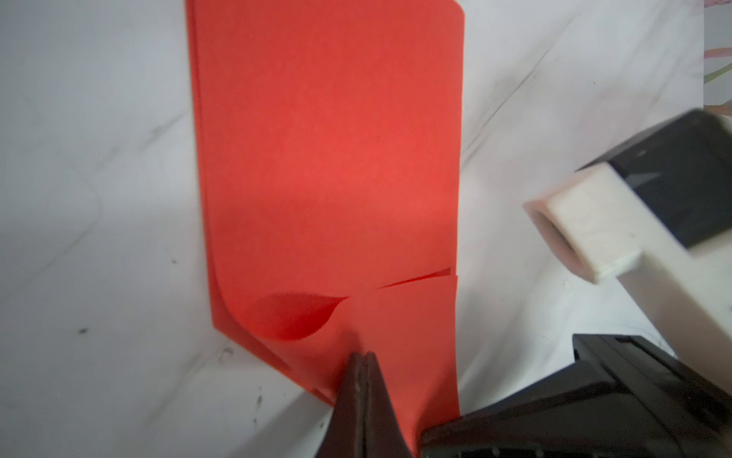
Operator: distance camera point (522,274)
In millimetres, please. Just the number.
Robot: 154
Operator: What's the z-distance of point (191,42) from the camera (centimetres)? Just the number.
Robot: 6.9
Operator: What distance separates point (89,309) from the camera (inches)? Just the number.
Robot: 2.4
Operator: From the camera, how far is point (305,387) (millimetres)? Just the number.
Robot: 89
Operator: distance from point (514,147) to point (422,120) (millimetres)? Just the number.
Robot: 69
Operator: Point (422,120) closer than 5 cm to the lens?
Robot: no
